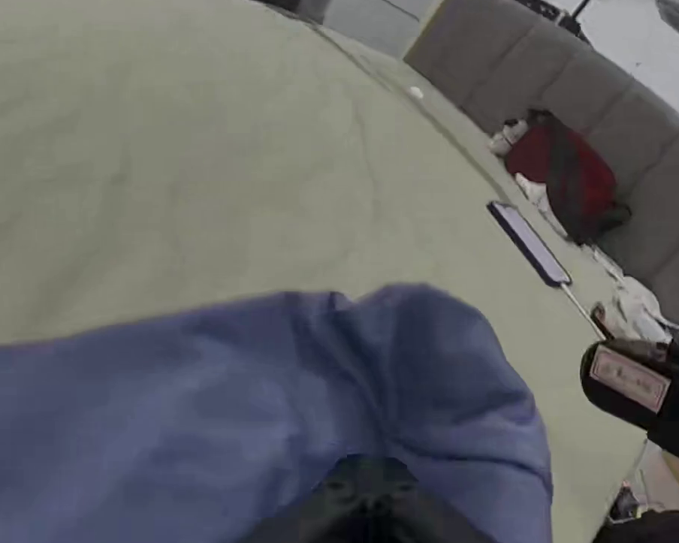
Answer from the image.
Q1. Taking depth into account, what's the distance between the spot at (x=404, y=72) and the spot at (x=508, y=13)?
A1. 32.9 centimeters

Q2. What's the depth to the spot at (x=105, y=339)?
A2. 15.6 centimeters

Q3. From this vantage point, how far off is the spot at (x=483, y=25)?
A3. 100.0 centimeters

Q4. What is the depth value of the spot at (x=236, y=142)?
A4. 35.0 centimeters

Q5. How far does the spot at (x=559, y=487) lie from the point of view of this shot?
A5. 24.5 centimeters

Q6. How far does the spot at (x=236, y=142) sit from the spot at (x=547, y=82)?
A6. 85.2 centimeters

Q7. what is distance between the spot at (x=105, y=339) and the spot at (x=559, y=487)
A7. 28.8 centimeters

